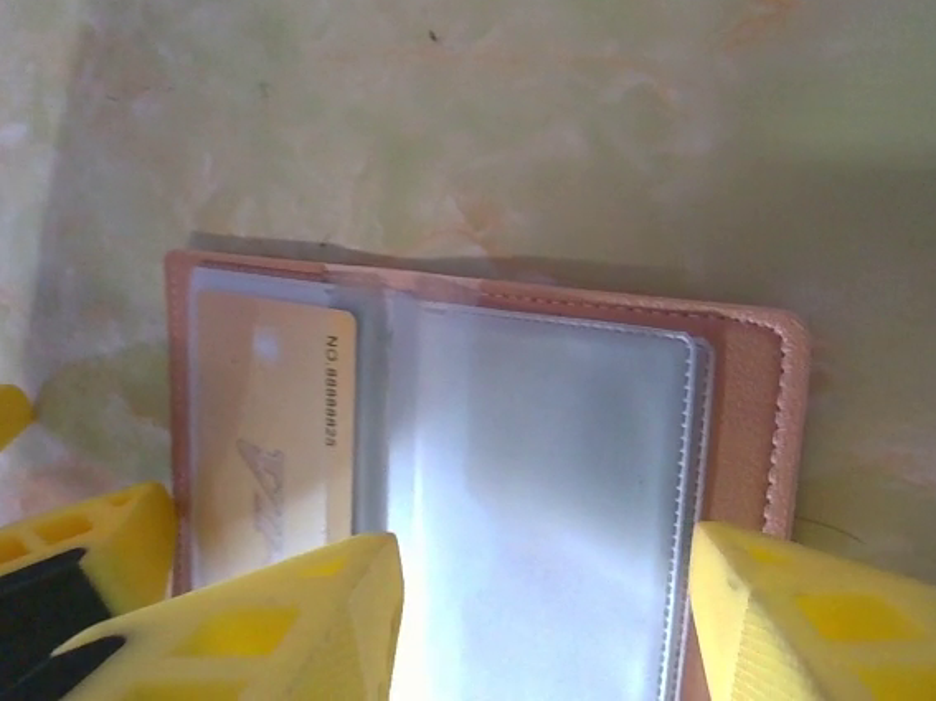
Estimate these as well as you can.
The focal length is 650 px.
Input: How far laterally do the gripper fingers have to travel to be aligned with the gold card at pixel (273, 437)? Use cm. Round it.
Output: 6 centimetres left.
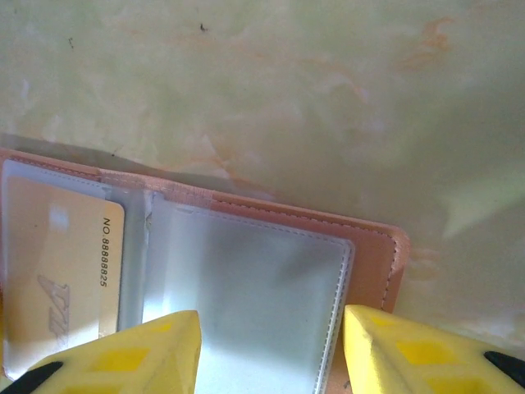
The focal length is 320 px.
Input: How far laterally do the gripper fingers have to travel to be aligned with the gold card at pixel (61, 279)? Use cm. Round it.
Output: 8 centimetres left.
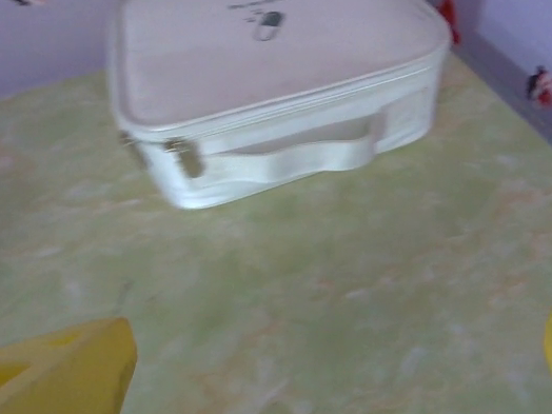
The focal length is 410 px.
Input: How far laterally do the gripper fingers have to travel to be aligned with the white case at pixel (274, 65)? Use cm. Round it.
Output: 4 centimetres left.
